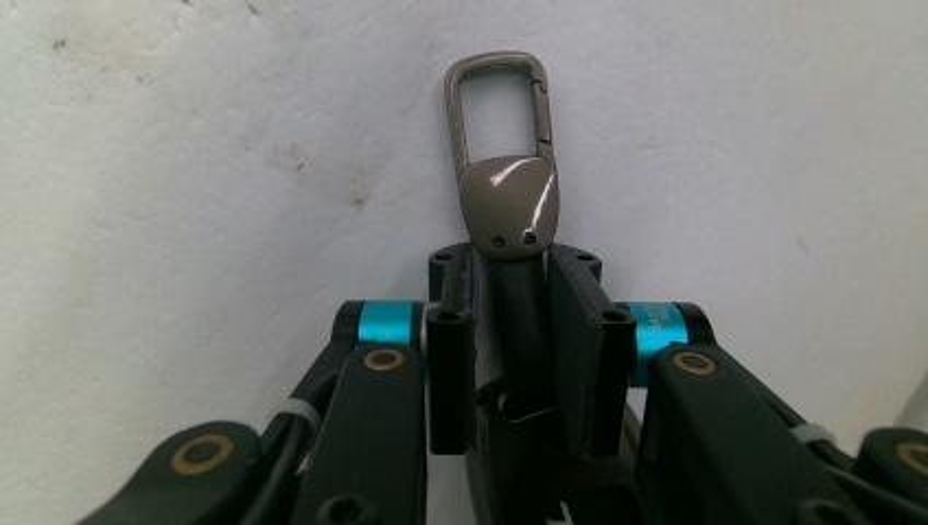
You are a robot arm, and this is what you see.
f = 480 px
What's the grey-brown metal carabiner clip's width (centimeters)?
2.0 cm.
